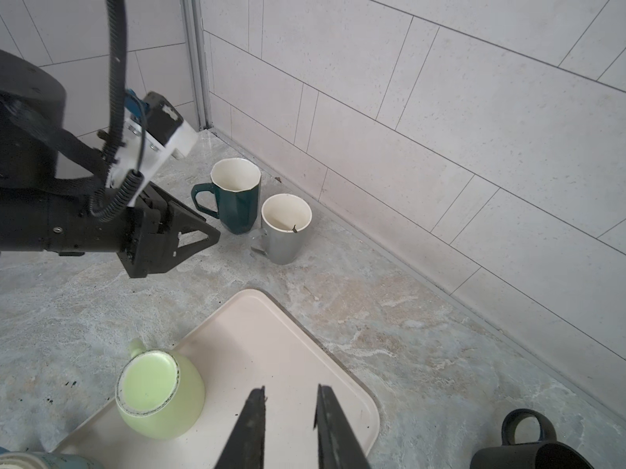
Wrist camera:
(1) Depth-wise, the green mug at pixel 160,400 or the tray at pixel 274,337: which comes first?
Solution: the green mug
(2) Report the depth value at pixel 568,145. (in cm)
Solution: 35.0 cm
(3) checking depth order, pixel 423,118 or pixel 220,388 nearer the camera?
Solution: pixel 220,388
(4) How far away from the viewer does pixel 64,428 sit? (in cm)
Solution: 27.1 cm
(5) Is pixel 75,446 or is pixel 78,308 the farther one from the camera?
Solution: pixel 78,308
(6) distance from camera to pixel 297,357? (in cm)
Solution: 37.9 cm
